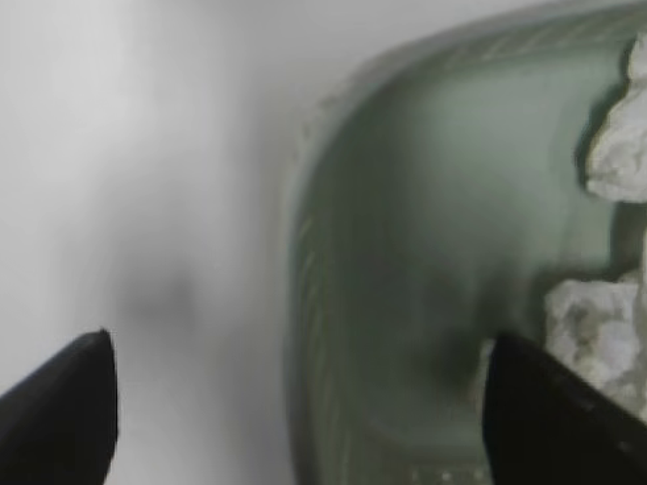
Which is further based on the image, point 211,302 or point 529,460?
point 211,302

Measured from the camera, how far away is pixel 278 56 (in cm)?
17.2

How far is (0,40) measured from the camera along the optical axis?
16.3 cm

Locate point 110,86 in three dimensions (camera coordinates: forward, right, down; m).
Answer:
(0.169, -0.057, -0.042)

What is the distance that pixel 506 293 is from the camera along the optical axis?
18.9 centimetres

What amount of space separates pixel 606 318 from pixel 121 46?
0.498 feet

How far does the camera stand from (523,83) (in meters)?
0.172

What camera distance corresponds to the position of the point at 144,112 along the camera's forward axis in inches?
6.77

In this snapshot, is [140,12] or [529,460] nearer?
[529,460]

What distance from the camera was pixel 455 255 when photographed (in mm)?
184

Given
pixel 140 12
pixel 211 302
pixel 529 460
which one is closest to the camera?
pixel 529 460

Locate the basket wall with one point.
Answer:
(318,311)

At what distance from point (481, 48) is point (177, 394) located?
0.133 metres

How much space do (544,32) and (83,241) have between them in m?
0.139

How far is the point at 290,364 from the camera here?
196 mm

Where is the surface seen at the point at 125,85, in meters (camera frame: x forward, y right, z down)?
(0.170, -0.053, -0.042)

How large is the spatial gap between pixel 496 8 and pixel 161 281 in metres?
0.120

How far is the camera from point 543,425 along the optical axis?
0.099 metres
